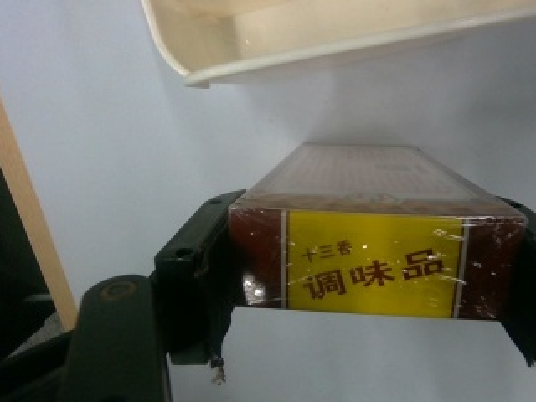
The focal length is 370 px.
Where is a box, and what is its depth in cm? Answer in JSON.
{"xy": [369, 235], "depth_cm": 7.2}
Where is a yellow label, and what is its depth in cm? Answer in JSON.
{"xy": [371, 263], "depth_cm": 7.4}
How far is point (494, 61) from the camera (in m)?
0.18
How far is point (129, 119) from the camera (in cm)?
19.5
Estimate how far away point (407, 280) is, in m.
0.07
